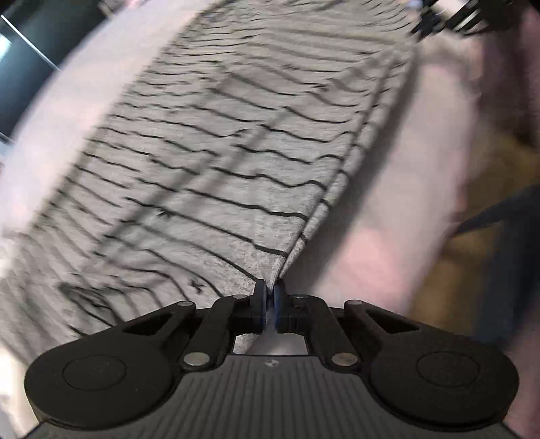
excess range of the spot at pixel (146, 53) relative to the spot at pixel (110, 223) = 15.9 cm
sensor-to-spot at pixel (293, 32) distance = 32.5 cm
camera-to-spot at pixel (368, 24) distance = 30.6 cm
